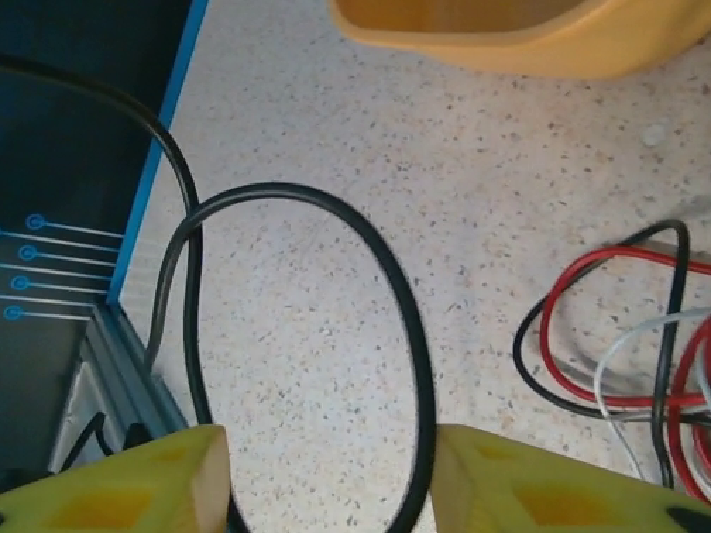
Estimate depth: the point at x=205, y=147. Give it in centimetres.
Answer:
47.0 cm.
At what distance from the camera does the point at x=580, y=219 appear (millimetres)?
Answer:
211 mm from the camera.
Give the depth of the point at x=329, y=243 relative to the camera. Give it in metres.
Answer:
It's roughly 0.322 m from the lens.
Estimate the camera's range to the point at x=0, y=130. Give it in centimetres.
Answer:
I'd say 51.5 cm.
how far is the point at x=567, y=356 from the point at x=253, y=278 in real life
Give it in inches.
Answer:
Around 9.0 in, point to point.
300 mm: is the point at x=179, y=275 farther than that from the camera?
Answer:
yes
